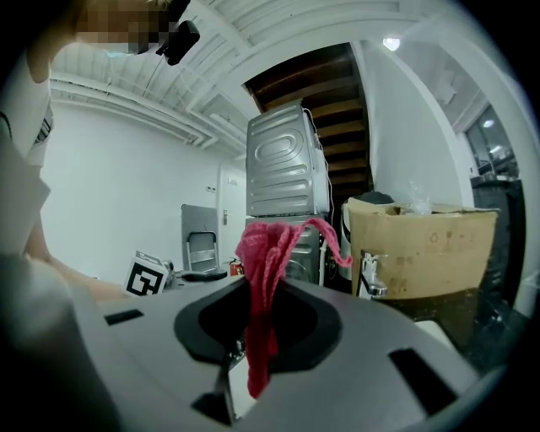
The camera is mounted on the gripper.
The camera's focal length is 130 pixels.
dist the point at (304, 184) to the point at (327, 147) (meters):
1.37
dist the point at (196, 186) to the point at (228, 170) (meters):
0.89
dist the point at (213, 239) to the point at (200, 108) (meters):
1.99
the point at (304, 184) observed depth (meters):
0.69
estimated depth of the point at (213, 239) (meters):
2.04
